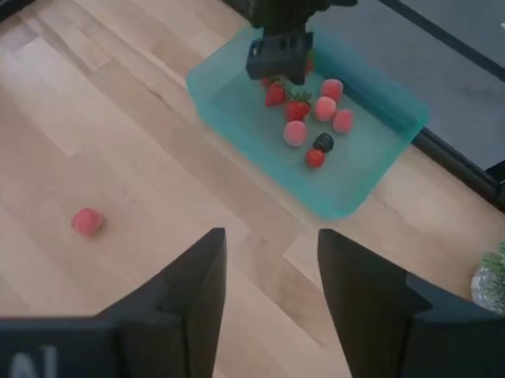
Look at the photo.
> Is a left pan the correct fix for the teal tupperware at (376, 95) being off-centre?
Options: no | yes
no
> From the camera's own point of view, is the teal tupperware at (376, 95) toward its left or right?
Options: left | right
right
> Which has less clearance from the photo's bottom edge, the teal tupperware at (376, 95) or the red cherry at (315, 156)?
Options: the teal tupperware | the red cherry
the red cherry
